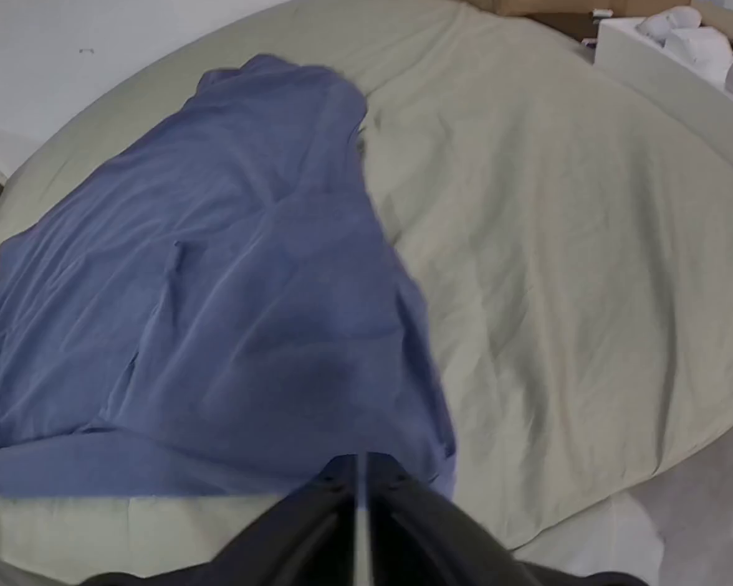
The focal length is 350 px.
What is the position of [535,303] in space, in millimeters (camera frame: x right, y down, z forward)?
(97, 5, 189)

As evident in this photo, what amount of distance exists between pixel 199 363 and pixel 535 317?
202 millimetres

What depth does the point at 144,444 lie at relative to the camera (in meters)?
0.180

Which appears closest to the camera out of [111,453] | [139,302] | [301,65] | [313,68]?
[111,453]

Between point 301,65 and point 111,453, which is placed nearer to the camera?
point 111,453

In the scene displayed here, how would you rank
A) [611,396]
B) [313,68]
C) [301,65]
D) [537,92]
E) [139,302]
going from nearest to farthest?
[611,396], [139,302], [537,92], [313,68], [301,65]

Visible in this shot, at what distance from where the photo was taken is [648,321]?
0.552ft

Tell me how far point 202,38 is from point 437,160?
0.928 m

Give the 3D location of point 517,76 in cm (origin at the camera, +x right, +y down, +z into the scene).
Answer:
(16.6, -24.0, 32.2)

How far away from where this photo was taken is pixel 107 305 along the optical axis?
265 mm

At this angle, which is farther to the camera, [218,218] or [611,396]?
[218,218]

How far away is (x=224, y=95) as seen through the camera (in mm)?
383

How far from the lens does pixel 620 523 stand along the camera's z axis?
12.4 centimetres

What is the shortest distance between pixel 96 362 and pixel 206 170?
0.709 ft

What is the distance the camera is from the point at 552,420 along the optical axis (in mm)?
156

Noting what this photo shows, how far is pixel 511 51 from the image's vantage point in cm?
35.8

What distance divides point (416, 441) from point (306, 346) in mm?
80

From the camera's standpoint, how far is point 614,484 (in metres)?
0.134

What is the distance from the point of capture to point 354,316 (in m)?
0.202

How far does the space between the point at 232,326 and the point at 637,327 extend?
24.7 cm

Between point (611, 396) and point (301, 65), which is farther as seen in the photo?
point (301, 65)

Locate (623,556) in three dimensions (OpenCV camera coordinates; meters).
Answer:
(0.132, 0.131, 0.113)

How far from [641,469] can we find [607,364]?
0.203 ft
